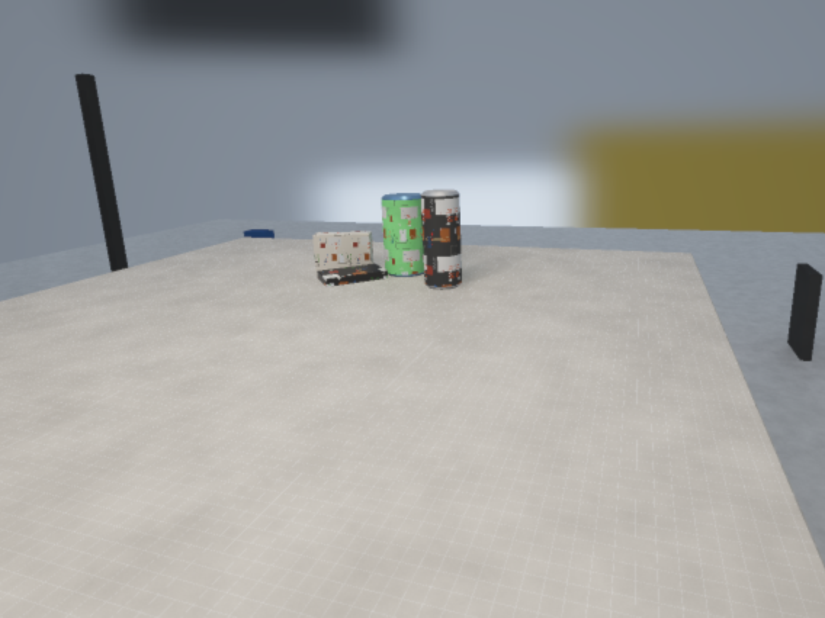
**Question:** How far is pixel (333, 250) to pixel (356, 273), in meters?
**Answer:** 0.089

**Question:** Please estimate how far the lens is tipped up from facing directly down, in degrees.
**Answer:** 72

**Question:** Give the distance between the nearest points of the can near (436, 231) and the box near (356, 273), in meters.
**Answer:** 0.071

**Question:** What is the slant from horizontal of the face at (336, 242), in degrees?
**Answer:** 88

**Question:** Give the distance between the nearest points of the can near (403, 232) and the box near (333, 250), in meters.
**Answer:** 0.030

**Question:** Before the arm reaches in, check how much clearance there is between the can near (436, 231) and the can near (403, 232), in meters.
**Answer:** 0.041

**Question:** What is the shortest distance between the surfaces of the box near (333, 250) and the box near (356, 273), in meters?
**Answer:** 0.007

